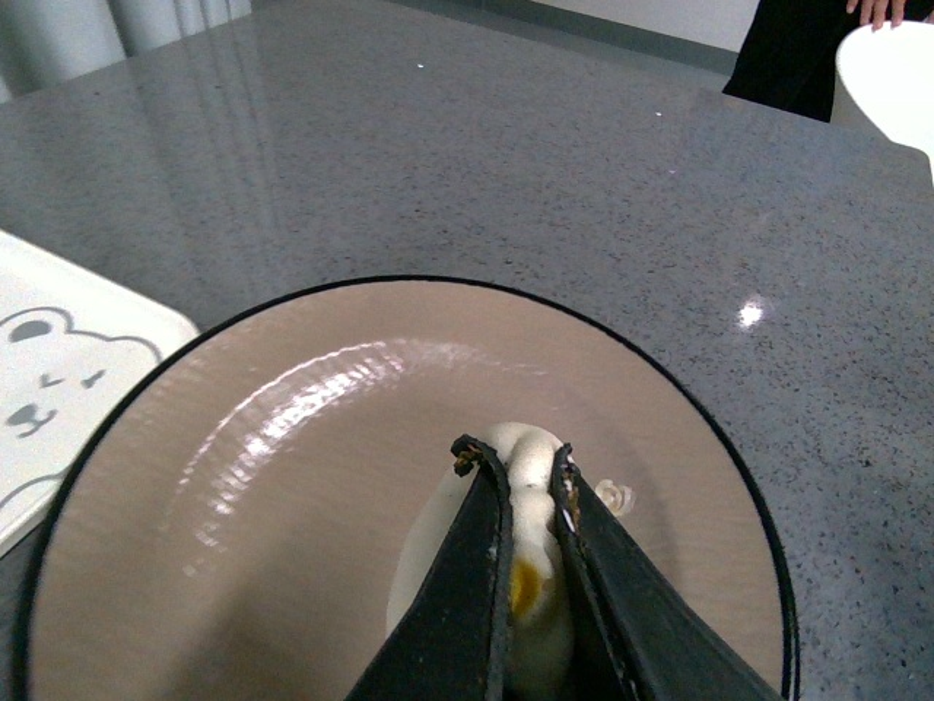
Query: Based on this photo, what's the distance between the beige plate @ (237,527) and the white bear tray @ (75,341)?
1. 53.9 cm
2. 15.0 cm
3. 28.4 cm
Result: 2
